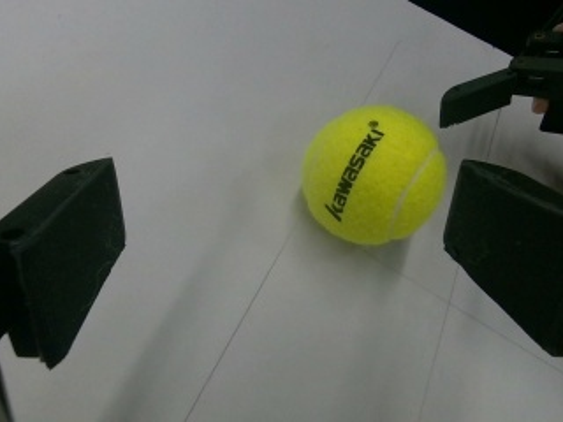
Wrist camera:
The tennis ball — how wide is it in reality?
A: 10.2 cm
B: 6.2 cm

B

